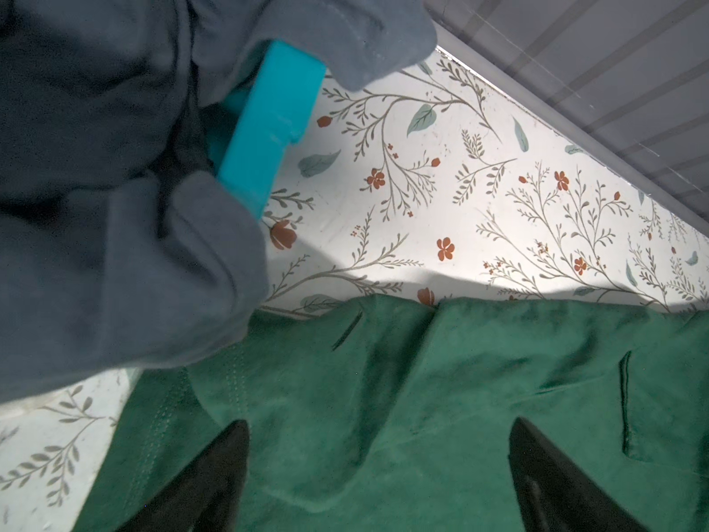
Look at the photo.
Question: Locate the green t-shirt with one point.
Answer: 458,391

Question: What distance is the point at 443,141 from the camera at? A rough figure will do.
Answer: approximately 23 centimetres

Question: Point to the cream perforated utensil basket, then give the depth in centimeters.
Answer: I can't see the cream perforated utensil basket here.

